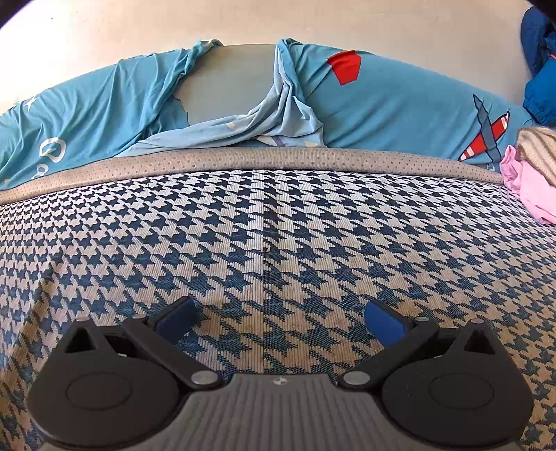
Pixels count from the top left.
1. Camera-to-point (213, 172) range?
Roughly 11.6 inches.
2. Quick one: depth of point (425, 156)?
Roughly 13.2 inches.
3. what's the real distance point (132, 71) to point (152, 79)
Roughly 1.6 inches.
4. depth of point (428, 185)
Roughly 11.4 inches.
5. How far apart are point (185, 68) and point (213, 172) in real space, point to point?
Roughly 6.1 inches.
6. which is deeper point (152, 79) or point (251, 268)
Point (152, 79).
7. How far away from the viewer does point (132, 71) sit?
Roughly 10.5 inches.
8. Give me the range from the camera to point (185, 68).
Roughly 10.6 inches.
